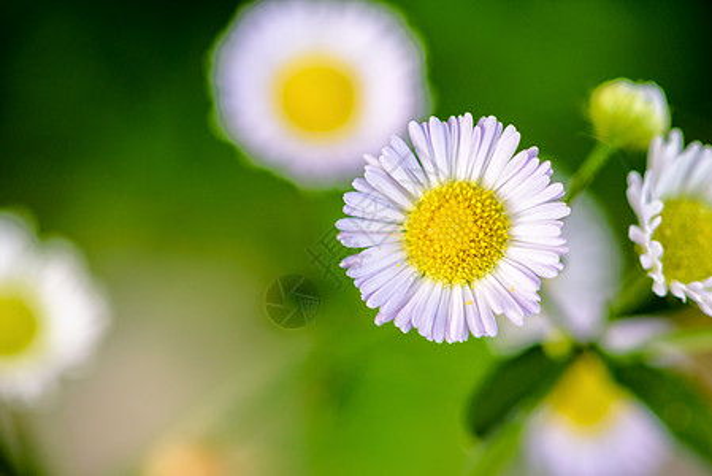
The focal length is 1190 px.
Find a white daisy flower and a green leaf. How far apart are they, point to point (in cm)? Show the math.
White daisy flower: pixel (454, 229), depth ~ 9.2 cm
Green leaf: pixel (512, 389), depth ~ 11.1 cm
Offset across the image ~ 1.6 cm
Depth offset = 11.1 - 9.2 = 1.9 cm
Straight-line distance = sqrt(offset across the image**2 + depth offset**2) = sqrt(1.6**2 + 1.9**2) = 2.5 cm
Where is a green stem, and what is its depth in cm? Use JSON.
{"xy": [589, 170], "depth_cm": 9.4}
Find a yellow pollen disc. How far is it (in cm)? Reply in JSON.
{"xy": [457, 234], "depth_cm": 9.2}
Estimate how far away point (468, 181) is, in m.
0.090
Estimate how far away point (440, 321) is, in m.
0.086
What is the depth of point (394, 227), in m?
0.092
